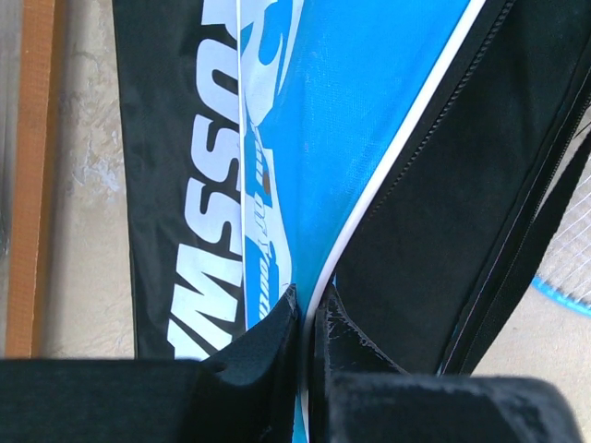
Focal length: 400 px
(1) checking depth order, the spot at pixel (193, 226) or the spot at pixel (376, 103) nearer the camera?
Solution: The spot at pixel (376, 103), by the look of it.
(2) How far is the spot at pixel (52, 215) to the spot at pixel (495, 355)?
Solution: Best guess: 13.4 in.
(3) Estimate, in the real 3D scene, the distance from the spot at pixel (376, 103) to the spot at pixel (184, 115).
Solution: Around 7.6 in, point to point.
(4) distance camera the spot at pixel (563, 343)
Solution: Roughly 10.2 in from the viewpoint.
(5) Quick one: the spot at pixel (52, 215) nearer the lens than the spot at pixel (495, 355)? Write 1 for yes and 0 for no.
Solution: 0
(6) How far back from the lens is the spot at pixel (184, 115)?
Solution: Estimated at 10.6 in.
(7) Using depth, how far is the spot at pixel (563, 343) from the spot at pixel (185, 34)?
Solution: Close to 12.9 in.
